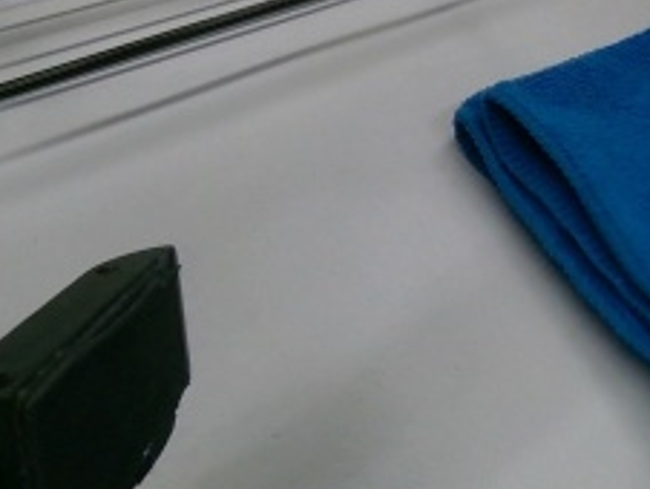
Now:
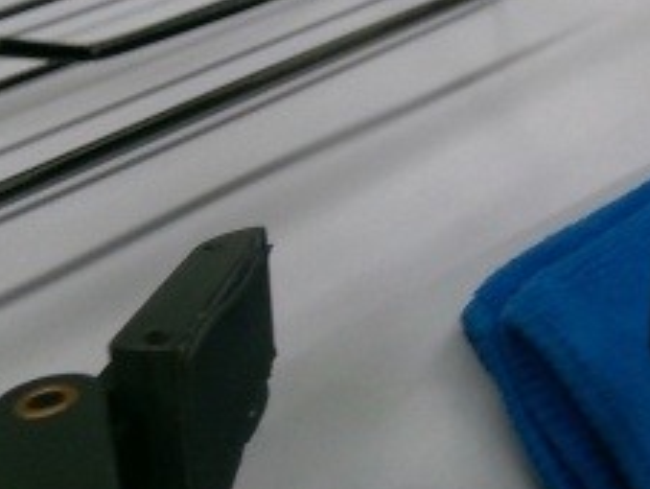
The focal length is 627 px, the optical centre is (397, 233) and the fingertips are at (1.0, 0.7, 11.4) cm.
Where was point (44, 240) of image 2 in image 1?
[153, 83]
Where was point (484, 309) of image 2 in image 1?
[469, 108]
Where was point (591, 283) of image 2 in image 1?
[539, 88]
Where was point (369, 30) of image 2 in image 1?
out of view
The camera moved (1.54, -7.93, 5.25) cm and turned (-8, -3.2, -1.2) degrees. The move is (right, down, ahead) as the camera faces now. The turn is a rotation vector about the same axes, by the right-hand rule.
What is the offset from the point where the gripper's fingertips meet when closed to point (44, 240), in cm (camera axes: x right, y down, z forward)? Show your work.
Match in image 1: (153, 83)
Lens distortion: small
With the camera's turn undone = (153, 83) rotated by (8, 3.2, 1.2) degrees = (187, -14)
Disparity in y = -14 - 240 = -254 px
Pixels from centre = -14 - 233 = -247 px
Depth = (focal length * move down - pixels from centre * move ahead) / disparity = (627 * (-7.93) - (-247) * 5.25) / (-254) = (-4972.11 - (-1296.75)) / (-254) = -3675.36 / (-254) = 14.5 cm
Right of the camera = (x - centre x) * depth / focal length = (44 - 397) * 14.5 / 627 = -8.2 cm
Down from the camera = (y - centre y) * depth / focal length = (240 - 233) * 14.5 / 627 = 0.2 cm
From the fingertips = (right, down, depth) - fingertips = (-8.2, 0.2, 14.5) - (1.0, 0.7, 11.4) = (-9.2, -0.5, 3.1) cm
Is that point where the fingertips would close? no
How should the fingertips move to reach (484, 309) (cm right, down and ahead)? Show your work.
Match in image 1: (469, 108)
Lens distortion: small
With the camera's turn undone = (469, 108) rotated by (8, 3.2, 1.2) degrees = (512, 14)
Disparity in y = 14 - 309 = -295 px
Pixels from centre = 14 - 233 = -219 px
Depth = (focal length * move down - pixels from centre * move ahead) / disparity = (627 * (-7.93) - (-219) * 5.25) / (-295) = (-4972.11 - (-1149.75)) / (-295) = -3822.36 / (-295) = 13.0 cm
Right of the camera = (x - centre x) * depth / focal length = (484 - 397) * 13.0 / 627 = 1.8 cm
Down from the camera = (y - centre y) * depth / focal length = (309 - 233) * 13.0 / 627 = 1.6 cm
From the fingertips = (right, down, depth) - fingertips = (1.8, 1.6, 13.0) - (1.0, 0.7, 11.4) = (0.8, 0.9, 1.6) cm
Is that point where the fingertips would close? maybe
